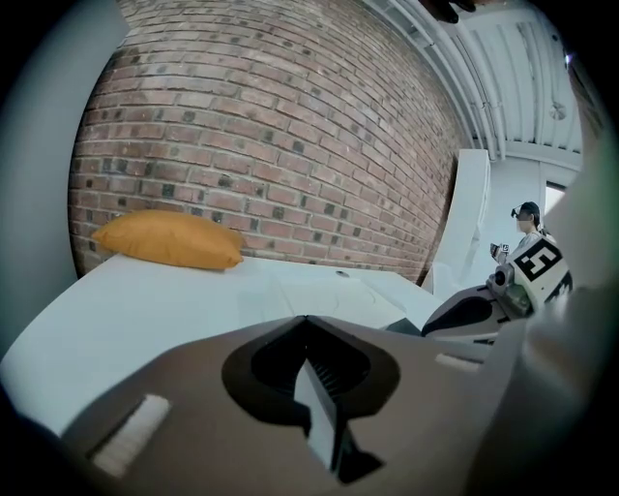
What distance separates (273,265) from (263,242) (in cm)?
9.1

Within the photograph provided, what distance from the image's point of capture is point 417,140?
0.645 meters

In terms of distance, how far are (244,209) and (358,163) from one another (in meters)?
0.487

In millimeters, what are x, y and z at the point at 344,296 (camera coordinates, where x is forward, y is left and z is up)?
(276, -75, -101)

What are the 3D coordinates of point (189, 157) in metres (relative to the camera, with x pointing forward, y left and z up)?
(0.323, 0.350, 0.263)

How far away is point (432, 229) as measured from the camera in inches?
39.72

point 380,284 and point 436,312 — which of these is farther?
point 380,284

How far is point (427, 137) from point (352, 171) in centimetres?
75.5

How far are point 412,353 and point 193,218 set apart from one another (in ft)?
1.404

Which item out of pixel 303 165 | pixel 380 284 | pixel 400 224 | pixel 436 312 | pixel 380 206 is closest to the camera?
pixel 436 312

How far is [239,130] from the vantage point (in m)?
0.353

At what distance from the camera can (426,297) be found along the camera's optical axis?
1.856 feet

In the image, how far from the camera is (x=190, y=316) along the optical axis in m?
0.193

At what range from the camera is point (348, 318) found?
21.3cm

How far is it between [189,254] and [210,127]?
14.83 inches

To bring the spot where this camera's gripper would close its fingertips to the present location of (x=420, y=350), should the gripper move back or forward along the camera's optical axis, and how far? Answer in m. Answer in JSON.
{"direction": "back", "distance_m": 0.066}

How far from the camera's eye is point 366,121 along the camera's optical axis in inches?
19.40

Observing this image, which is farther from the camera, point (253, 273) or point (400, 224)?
point (400, 224)

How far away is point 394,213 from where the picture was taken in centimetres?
73.2

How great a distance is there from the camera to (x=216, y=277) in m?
0.319

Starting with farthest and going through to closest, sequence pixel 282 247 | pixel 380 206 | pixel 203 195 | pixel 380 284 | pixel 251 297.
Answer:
pixel 380 206
pixel 380 284
pixel 282 247
pixel 203 195
pixel 251 297

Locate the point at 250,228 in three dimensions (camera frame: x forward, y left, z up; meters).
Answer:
(0.470, 0.192, 0.060)

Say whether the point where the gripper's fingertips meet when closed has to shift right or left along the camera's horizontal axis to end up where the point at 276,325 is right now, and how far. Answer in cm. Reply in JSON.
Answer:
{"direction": "left", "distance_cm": 2.7}

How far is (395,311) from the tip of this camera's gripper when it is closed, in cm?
24.4

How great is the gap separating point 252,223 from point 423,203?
3.508 feet

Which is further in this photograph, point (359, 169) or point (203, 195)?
point (359, 169)

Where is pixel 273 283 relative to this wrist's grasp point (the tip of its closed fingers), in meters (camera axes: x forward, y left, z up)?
(0.270, 0.099, -0.047)
